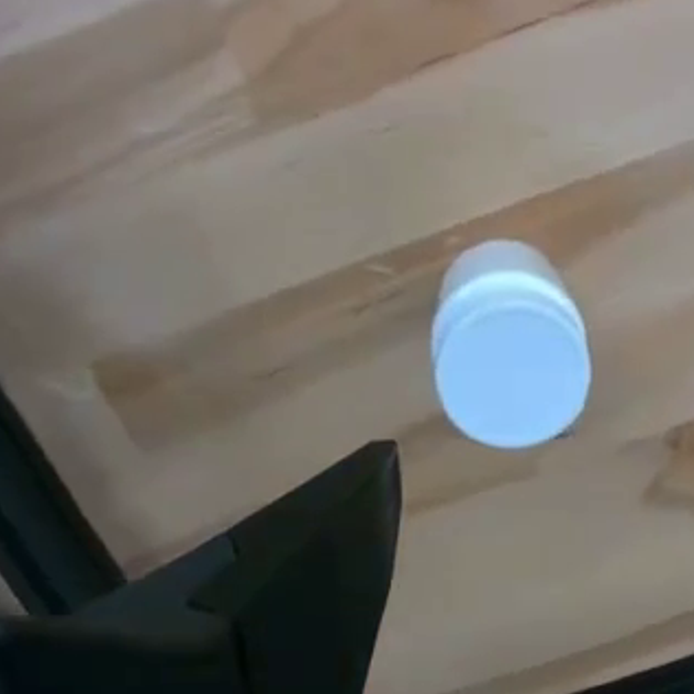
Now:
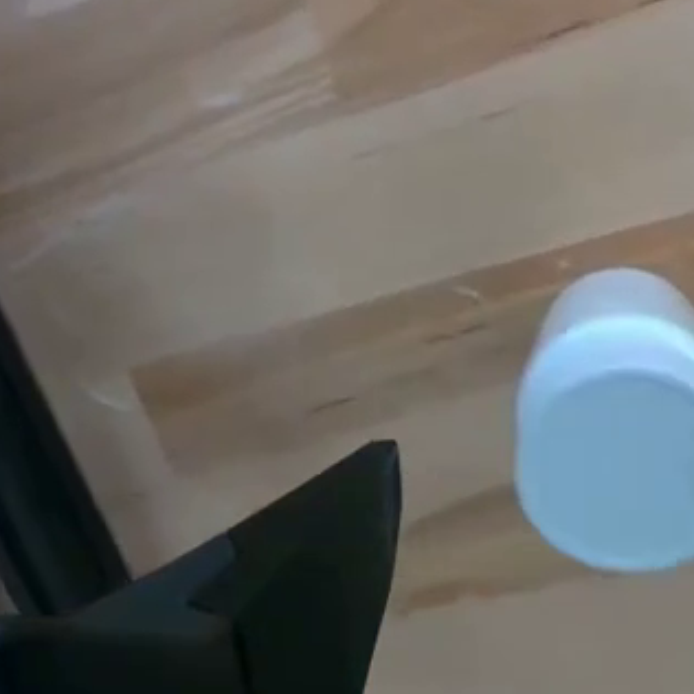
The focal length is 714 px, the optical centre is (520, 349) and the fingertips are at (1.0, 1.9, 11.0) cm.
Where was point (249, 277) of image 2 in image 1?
[191, 274]
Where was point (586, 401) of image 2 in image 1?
[484, 332]
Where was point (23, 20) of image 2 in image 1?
out of view
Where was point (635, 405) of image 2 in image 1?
[518, 332]
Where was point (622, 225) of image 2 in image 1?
[494, 206]
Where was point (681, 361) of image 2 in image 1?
[546, 300]
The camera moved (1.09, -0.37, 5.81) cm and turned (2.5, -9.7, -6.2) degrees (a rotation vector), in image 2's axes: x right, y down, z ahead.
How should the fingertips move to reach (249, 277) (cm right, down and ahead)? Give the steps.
Same point in image 1: (191, 274)
Lens distortion: small
With the camera's turn undone = (191, 274) rotated by (-2.5, 9.7, 6.2) degrees = (337, 282)
Shift in x = 337 − 249 = 88 px
Pixels from centre = 337 − 520 = -183 px
Depth = (focal length × move right − pixels from centre × move ahead) / shift = (714 × 1.09 − (-183) × 5.81) / 88 = (778.26 − (-1063.23)) / 88 = 1841.49 / 88 = 20.9 cm
Right of the camera = (x − centre x) × depth / focal length = (249 − 520) × 20.9 / 714 = -7.9 cm
Down from the camera = (y − centre y) × depth / focal length = (277 − 349) × 20.9 / 714 = -2.1 cm
Offset = (right, down, depth) − fingertips = (-7.9, -2.1, 20.9) − (1.0, 1.9, 11.0) = (-8.9, -4.0, 9.9) cm
Between the fingers? no
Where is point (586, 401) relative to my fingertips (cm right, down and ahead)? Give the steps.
Same point in image 1: (484, 332)
Lens distortion: small
With the camera's turn undone = (484, 332) rotated by (-2.5, 9.7, 6.2) degrees = (605, 366)
Shift in y = 366 − 401 = -35 px
Pixels from centre = 366 − 349 = 17 px
Depth = (focal length × move down − pixels from centre × move ahead) / shift = (714 × (-0.37) − 17 × 5.81) / (-35) = (-264.18 − 98.77) / (-35) = -362.95 / (-35) = 10.4 cm
Right of the camera = (x − centre x) × depth / focal length = (586 − 520) × 10.4 / 714 = 1.0 cm
Down from the camera = (y − centre y) × depth / focal length = (401 − 349) × 10.4 / 714 = 0.8 cm
Offset = (right, down, depth) − fingertips = (1.0, 0.8, 10.4) − (1.0, 1.9, 11.0) = (0.0, -1.1, -0.6) cm
Between the fingers? maybe
